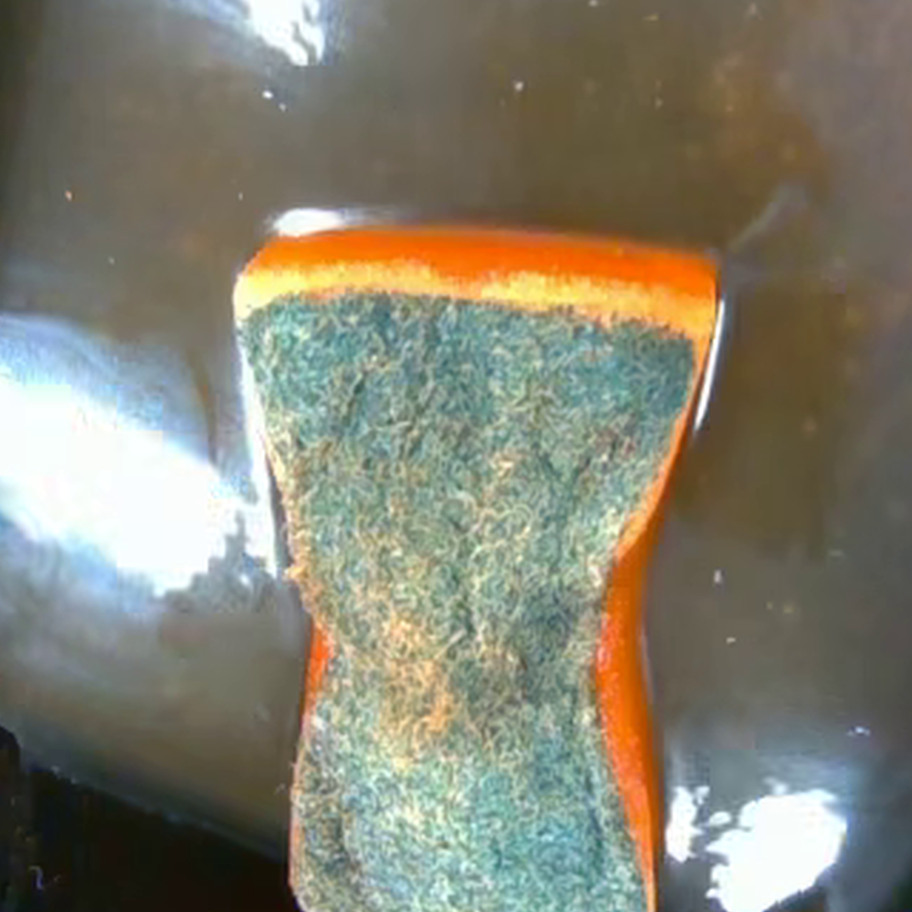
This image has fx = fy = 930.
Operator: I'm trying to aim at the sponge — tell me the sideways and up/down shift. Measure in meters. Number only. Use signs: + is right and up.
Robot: 0.000, 0.035
